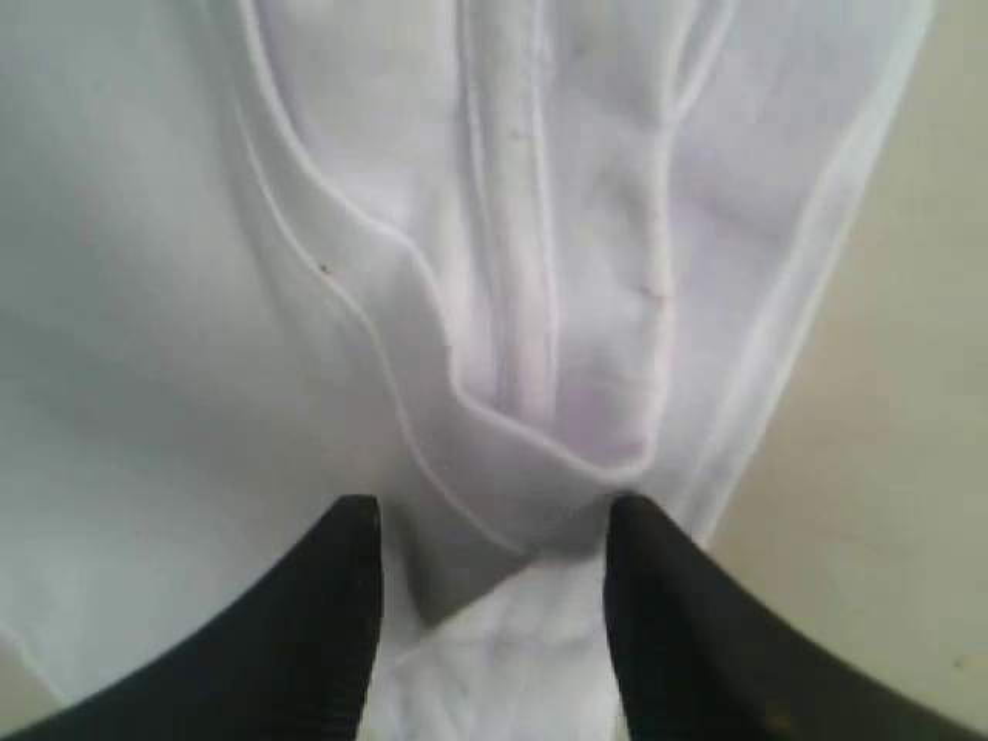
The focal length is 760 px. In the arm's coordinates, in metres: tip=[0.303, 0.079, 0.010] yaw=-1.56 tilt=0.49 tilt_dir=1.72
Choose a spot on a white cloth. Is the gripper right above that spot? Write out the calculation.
White cloth: pixel (479, 263)
Where the gripper would land: (513, 513)
Offset right in the image: about -0.011 m
Offset up in the image: about 0.040 m
Image right, in the arm's axes = (cos(yaw), sin(yaw)) = (cos(-1.56), sin(-1.56)) = (0.011, -1.000)
Image up, in the arm's axes = (-sin(yaw), cos(yaw)) = (1.000, 0.011)
Move = offset right * image right + offset up * image up = -0.011 * (0.011, -1.000) + 0.040 * (1.000, 0.011) = (0.040, 0.011) m
Goal = tip + move = (0.303, 0.079) + (0.040, 0.011) = (0.343, 0.090) m
Distance to move = sqrt(0.040^2 + 0.011^2) = 0.041 m
Lined up (within 0.02 m)? 0.041 >= 0.02, so no
